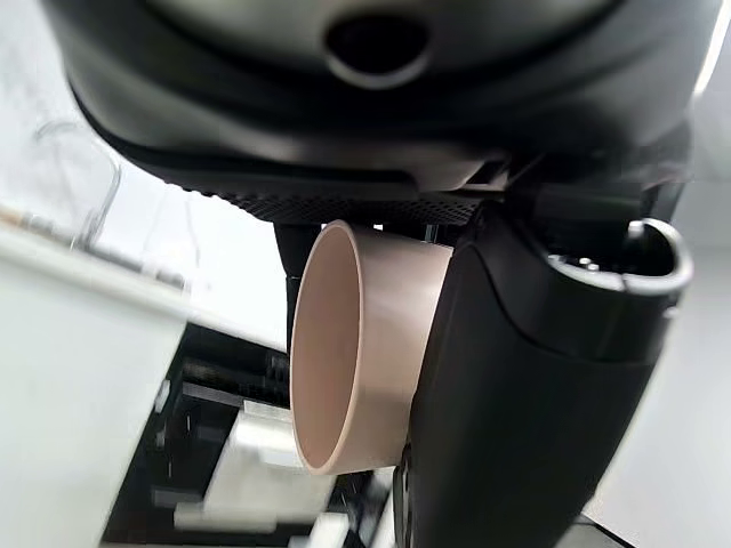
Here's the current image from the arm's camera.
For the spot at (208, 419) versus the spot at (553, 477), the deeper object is the spot at (208, 419).
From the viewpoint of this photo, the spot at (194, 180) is 6.3 cm away.
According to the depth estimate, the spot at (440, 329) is 7.5 cm from the camera.
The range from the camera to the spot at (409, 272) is 9.7 cm.
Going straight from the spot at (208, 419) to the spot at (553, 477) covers 95.4 cm.
